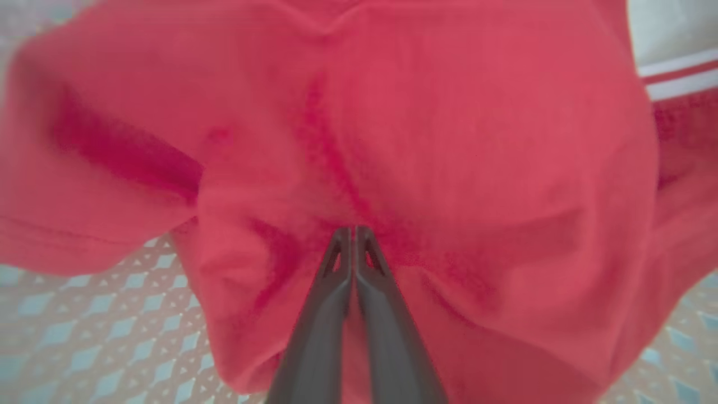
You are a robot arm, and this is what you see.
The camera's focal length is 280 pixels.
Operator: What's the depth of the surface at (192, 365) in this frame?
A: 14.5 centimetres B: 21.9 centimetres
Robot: A
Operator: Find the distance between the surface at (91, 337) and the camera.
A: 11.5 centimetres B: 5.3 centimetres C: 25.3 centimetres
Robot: A
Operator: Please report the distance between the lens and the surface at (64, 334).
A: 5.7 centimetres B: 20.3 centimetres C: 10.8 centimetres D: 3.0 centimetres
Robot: C
